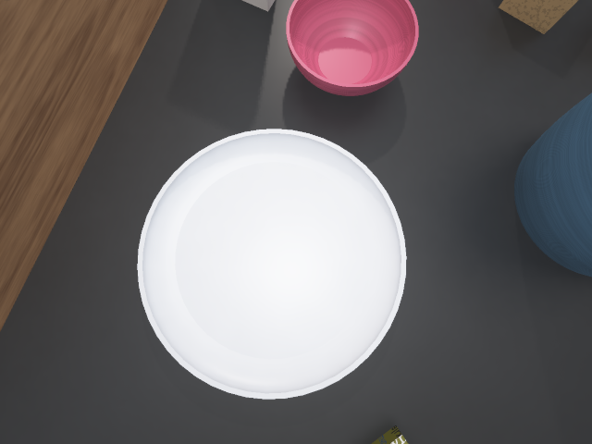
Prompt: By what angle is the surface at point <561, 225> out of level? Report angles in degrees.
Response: 83°

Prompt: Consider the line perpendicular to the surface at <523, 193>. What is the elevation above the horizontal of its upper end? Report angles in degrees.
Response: 13°

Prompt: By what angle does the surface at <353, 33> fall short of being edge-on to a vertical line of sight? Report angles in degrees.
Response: 58°

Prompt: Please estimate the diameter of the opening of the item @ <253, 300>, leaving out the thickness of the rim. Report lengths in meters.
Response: 0.261 metres

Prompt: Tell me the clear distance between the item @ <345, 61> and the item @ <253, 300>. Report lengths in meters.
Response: 0.048 metres

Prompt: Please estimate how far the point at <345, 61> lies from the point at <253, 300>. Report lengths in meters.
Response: 0.297 metres

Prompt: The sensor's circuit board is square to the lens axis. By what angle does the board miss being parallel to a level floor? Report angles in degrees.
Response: 10°

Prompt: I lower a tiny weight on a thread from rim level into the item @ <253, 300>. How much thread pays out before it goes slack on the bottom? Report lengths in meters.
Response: 0.018 metres

